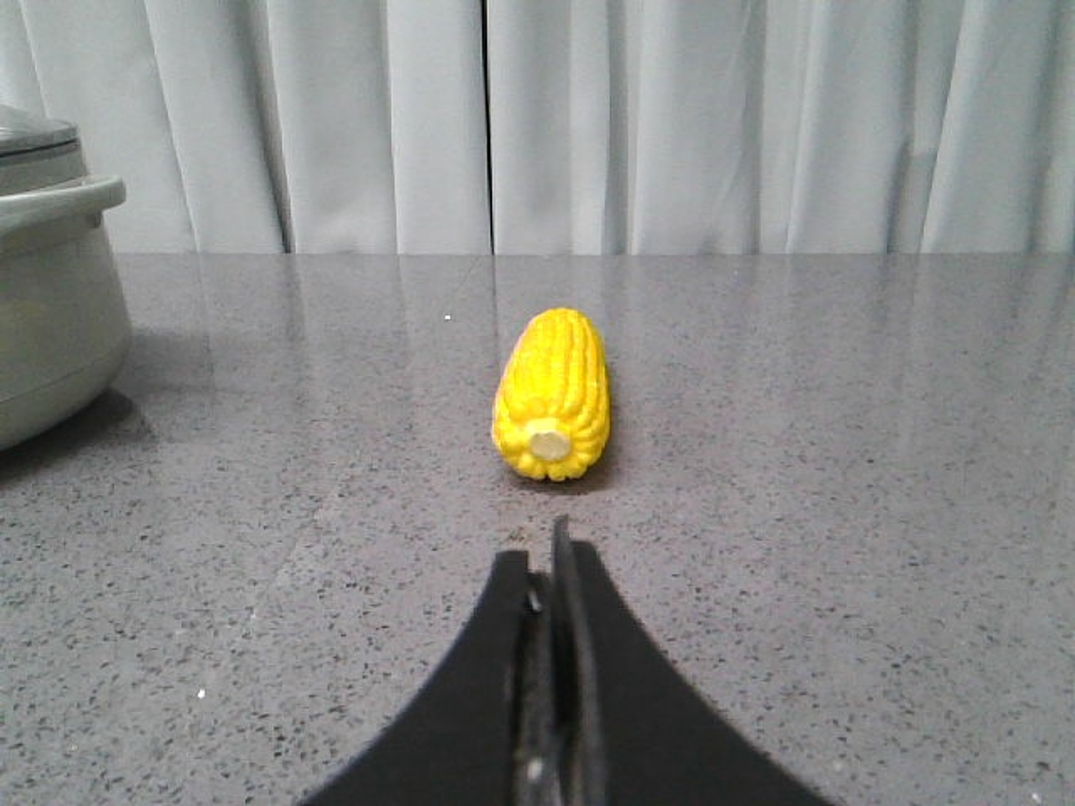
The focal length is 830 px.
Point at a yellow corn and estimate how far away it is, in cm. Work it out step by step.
Location: (550, 410)
Edge pixels: (496, 395), (608, 395)
Size in pixels = 608 - 496 = 112 px
Physical size ≈ 4.9 cm
Distance = focal length · physical size / size in pixels = 830 · 4.9 / 112 = 36.3 cm
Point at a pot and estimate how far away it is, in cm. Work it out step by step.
Location: (64, 326)
Edge pixels: (65, 123), (65, 417)
Size in pixels = 417 - 123 = 294 px
Physical size ≈ 13.8 cm
Distance = focal length · physical size / size in pixels = 830 · 13.8 / 294 = 39.0 cm
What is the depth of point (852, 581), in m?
0.291
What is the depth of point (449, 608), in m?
0.281
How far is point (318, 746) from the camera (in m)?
0.227
